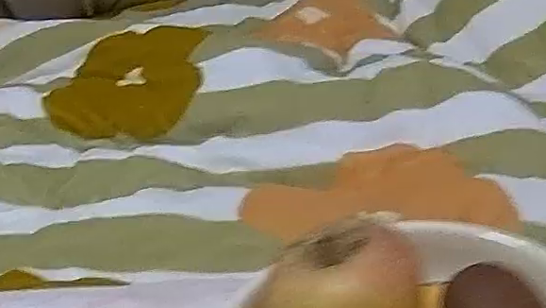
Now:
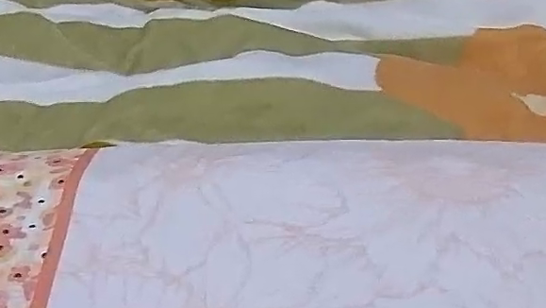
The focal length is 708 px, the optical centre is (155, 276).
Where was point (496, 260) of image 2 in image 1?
out of view
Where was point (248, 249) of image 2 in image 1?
out of view
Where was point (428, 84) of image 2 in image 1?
[285, 210]
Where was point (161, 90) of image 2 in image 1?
[73, 224]
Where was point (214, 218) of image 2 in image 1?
out of view
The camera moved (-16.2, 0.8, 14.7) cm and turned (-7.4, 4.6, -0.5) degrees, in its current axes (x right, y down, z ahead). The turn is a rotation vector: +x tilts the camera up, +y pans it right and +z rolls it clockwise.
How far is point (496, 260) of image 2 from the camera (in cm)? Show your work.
Same point in image 1: out of view, so can't triangulate
Depth ≈ 21.6 cm
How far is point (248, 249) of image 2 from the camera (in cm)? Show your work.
Same point in image 1: out of view, so can't triangulate
Depth ≈ 23.6 cm
